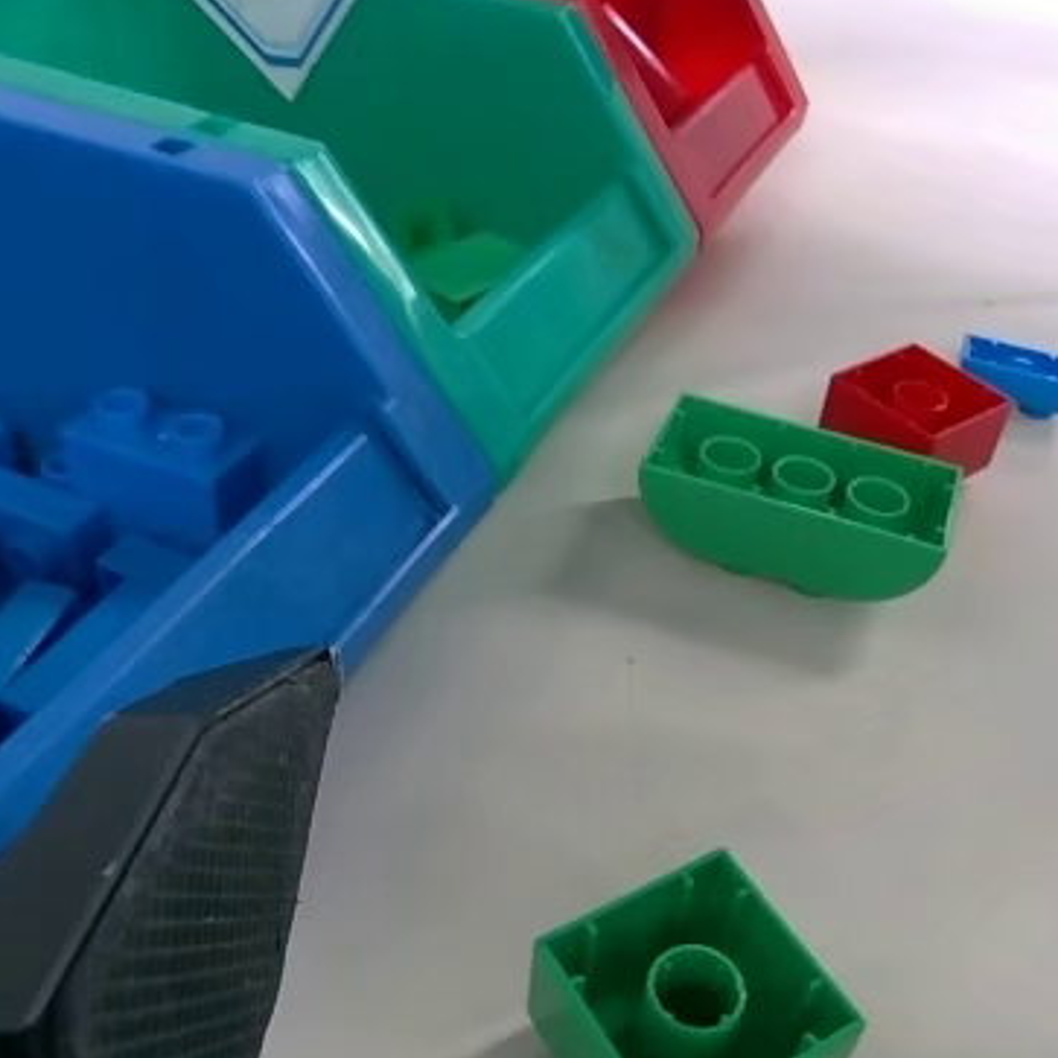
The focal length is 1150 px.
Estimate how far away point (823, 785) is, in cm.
20.4
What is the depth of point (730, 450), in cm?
23.8
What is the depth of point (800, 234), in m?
0.368
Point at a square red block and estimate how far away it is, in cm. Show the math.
Position in the image: (910, 400)
Edges: (835, 375), (1005, 429)
Size in pixels = √((1005 − 835)² + (429 − 375)²) = 178 px
Physical size ≈ 4.0 cm
Distance from the camera = focal length × physical size / size in pixels = 1150 × 4.0 / 178 = 25.8 cm
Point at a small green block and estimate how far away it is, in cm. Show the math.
Position in the image: (826, 514)
Edges: (641, 465), (945, 546)
Size in pixels = √((945 − 641)² + (546 − 465)²) = 315 px
Physical size ≈ 6.1 cm
Distance from the camera = focal length × physical size / size in pixels = 1150 × 6.1 / 315 = 22.3 cm
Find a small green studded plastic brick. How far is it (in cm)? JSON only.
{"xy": [683, 1009], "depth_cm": 15.1}
